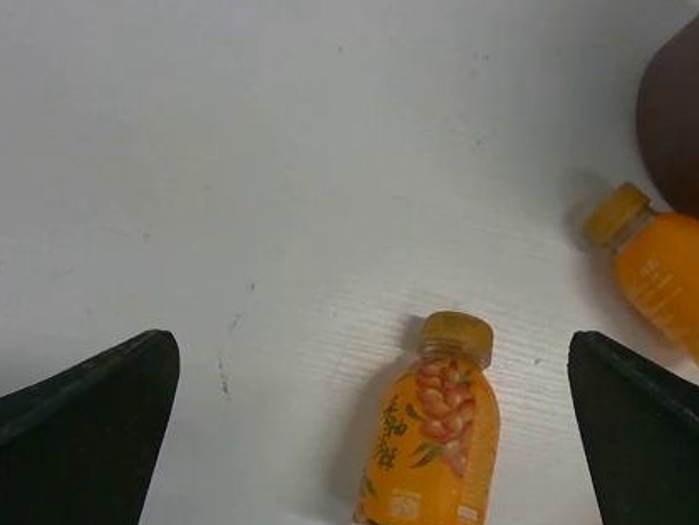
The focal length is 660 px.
[request] The point at (503,223) to the point at (679,129), how far? (in centimeters) Reply in plain English.
[reply] Approximately 11.8 cm.
[request] Can you tell how far the point at (250,349) is from the camera? (in centimeters) Reply in plain English.
[reply] Maybe 35.3 cm.
[request] How far from the camera would you say the point at (421,425) is? (in centimeters) Reply in plain English.
[reply] Roughly 29.8 cm.
[request] What's the depth of the point at (123,210) in this frame? (in centimeters) Reply in plain English.
[reply] I'd estimate 35.5 cm.
[request] Which is closer to where the photo was taken from, the point at (679,129) or the point at (458,384)? Reply in plain English.
[reply] Going with the point at (458,384).
[request] Checking: how far is the point at (503,223) from my camera right now? (in centimeters) Reply in plain English.
[reply] It's roughly 39.3 cm from the lens.
[request] Quick one: depth of the point at (72,103)? (in centimeters) Reply in plain English.
[reply] Estimated at 36.0 cm.
